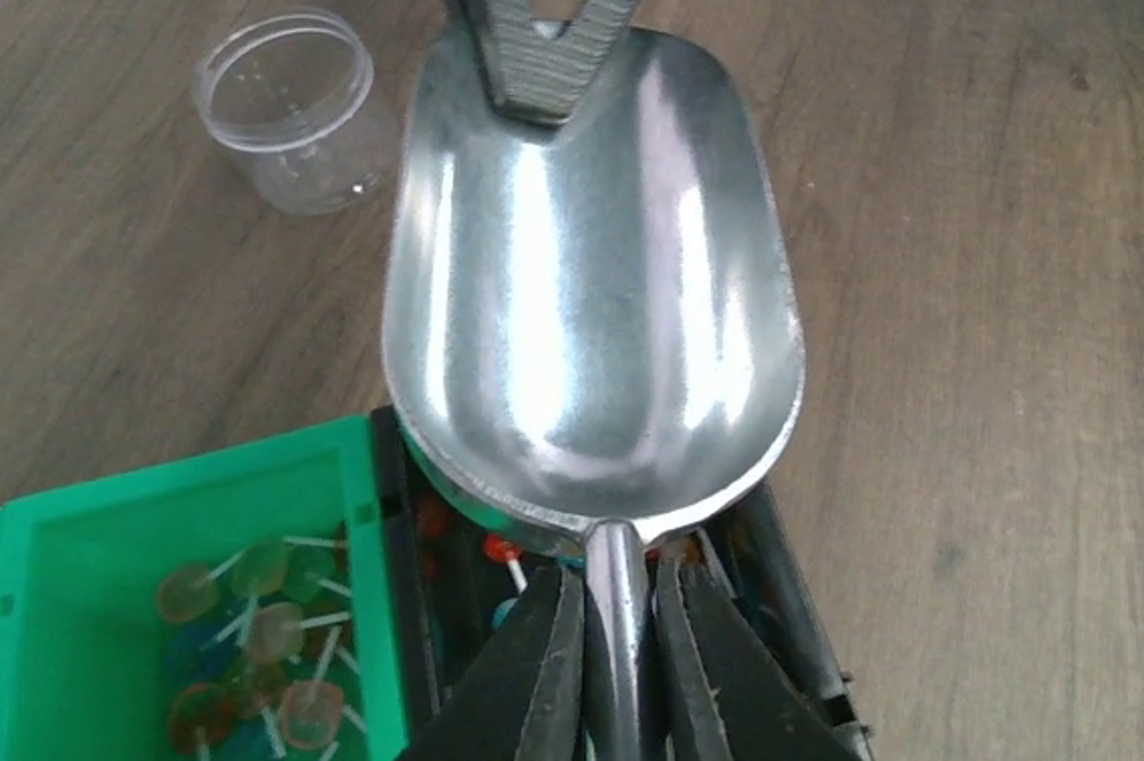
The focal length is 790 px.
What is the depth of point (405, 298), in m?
0.12
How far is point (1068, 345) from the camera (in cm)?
34.6
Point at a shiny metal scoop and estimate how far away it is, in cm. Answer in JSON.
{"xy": [595, 339], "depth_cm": 12.1}
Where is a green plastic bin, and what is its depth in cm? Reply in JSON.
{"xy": [71, 693], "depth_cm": 25.0}
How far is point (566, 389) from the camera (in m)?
0.12
